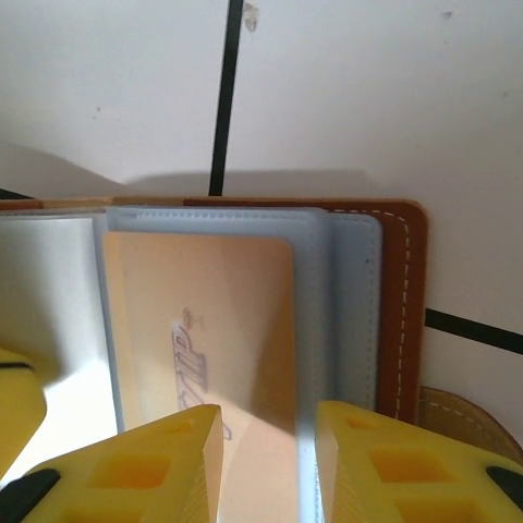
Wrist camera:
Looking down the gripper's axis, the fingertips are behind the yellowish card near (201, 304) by 1.6 cm.
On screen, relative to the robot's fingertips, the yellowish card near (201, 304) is higher.
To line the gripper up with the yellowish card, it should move 1.6 cm left and 2.0 cm up.
